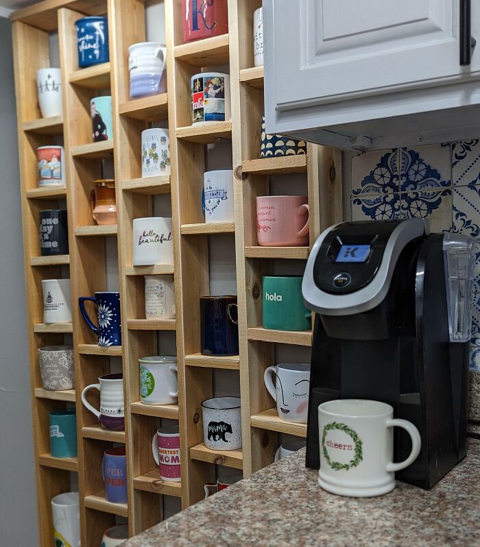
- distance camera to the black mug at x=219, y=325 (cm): 162
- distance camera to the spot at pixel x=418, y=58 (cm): 118
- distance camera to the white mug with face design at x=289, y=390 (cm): 153
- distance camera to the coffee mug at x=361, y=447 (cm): 119
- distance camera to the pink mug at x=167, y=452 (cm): 170
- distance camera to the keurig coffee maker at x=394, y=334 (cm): 123
